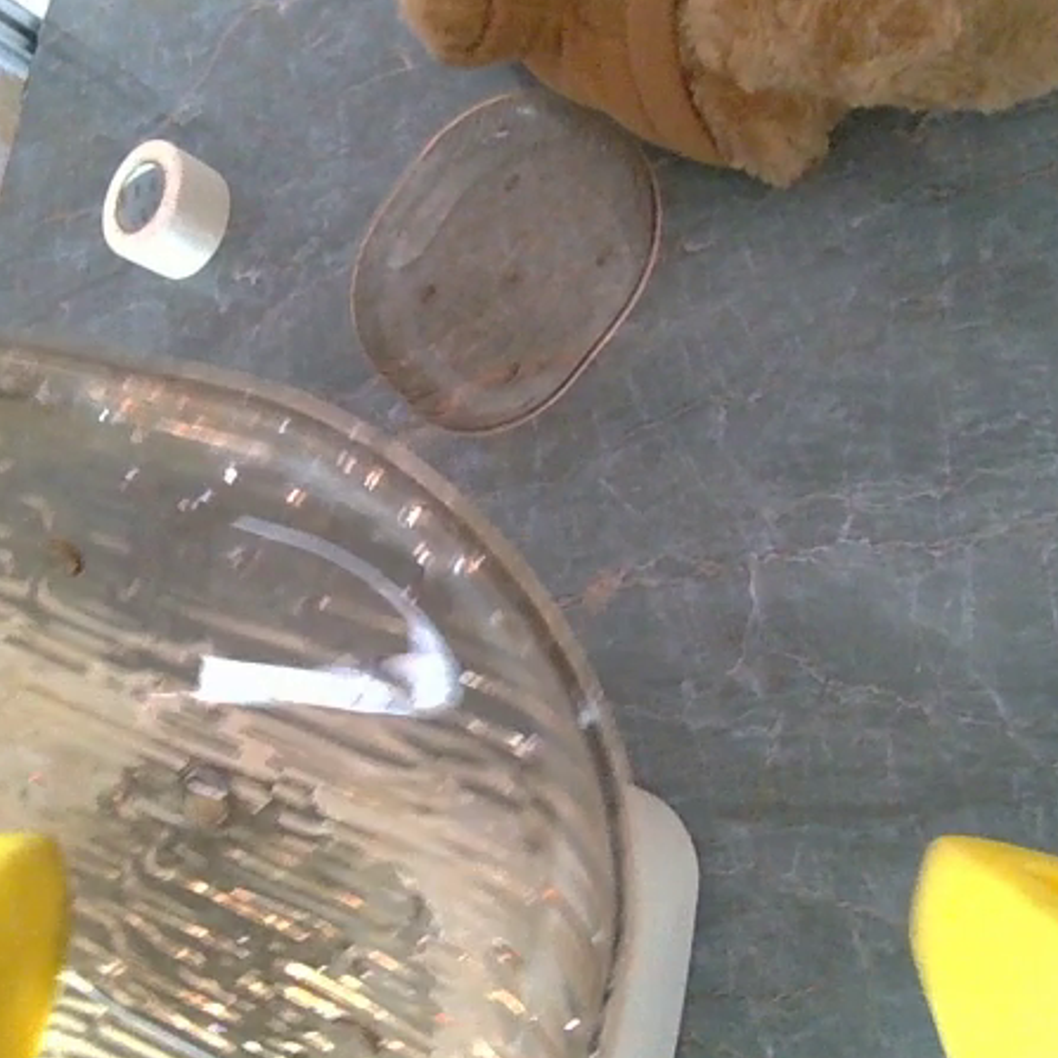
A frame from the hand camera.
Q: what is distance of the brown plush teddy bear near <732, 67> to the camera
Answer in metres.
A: Approximately 0.283m.
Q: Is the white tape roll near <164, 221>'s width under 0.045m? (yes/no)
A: No.
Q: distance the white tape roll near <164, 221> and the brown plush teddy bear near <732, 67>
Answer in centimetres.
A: Approximately 33.1cm.
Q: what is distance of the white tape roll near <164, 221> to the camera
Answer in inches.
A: Approximately 19.6in.
